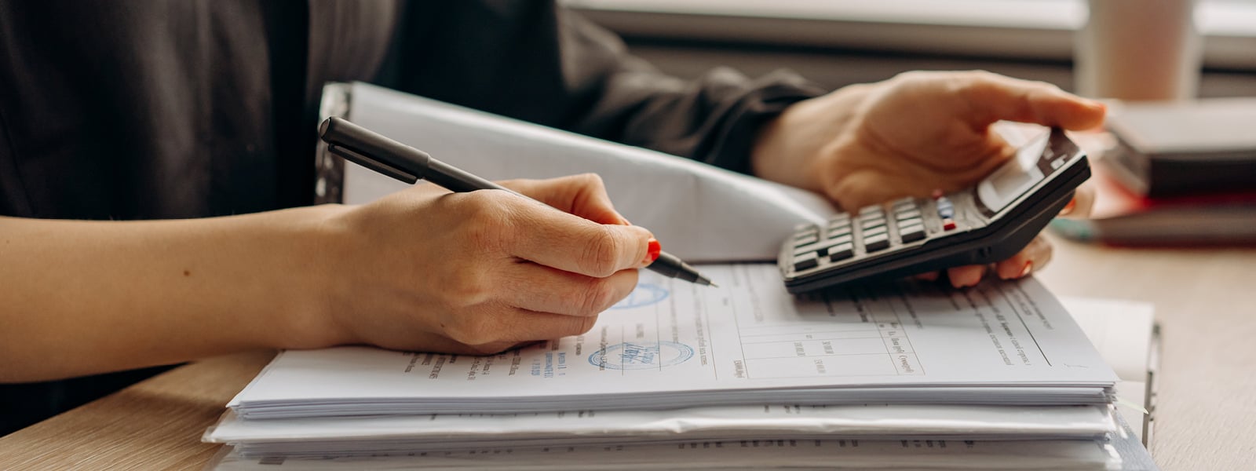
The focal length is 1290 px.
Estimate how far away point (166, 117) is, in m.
0.515
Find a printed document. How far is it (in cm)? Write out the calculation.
Pixel: (726, 358)
Endpoints: (236, 402), (1084, 339)
Size in the image = √((1084 − 236)² + (402 − 339)²) = 850 px
Actual size ≈ 28.6 cm
Depth = focal length × actual size / size in the image = 1290 × 28.6 / 850 = 43.4 cm
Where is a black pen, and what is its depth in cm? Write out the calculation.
Pixel: (443, 177)
Endpoints: (318, 129), (710, 282)
Size in the image = √((710 − 318)² + (282 − 129)²) = 421 px
Actual size ≈ 14.3 cm
Depth = focal length × actual size / size in the image = 1290 × 14.3 / 421 = 43.8 cm
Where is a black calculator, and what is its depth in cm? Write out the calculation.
Pixel: (941, 224)
Endpoints: (783, 274), (1089, 173)
Size in the image = √((1089 − 783)² + (274 − 173)²) = 322 px
Actual size ≈ 12.3 cm
Depth = focal length × actual size / size in the image = 1290 × 12.3 / 322 = 49.3 cm
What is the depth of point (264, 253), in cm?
44.7
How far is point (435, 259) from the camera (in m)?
0.429
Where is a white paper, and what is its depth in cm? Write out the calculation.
Pixel: (656, 430)
Endpoints: (210, 436), (1115, 424)
Size in the image = √((1115 − 210)² + (436 − 424)²) = 905 px
Actual size ≈ 27.9 cm
Depth = focal length × actual size / size in the image = 1290 × 27.9 / 905 = 39.8 cm
